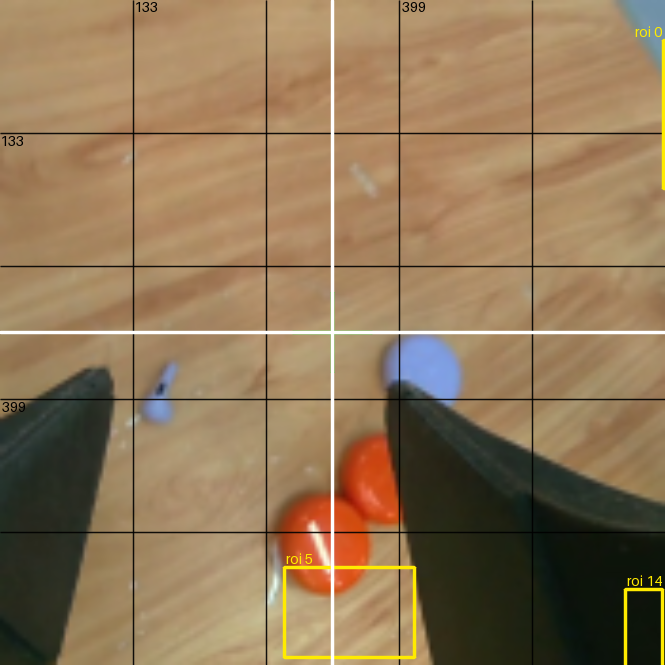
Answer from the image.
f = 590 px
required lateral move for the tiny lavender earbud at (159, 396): Left.
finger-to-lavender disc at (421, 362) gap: 22.6 cm.
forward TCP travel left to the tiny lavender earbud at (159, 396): 8.0 cm.
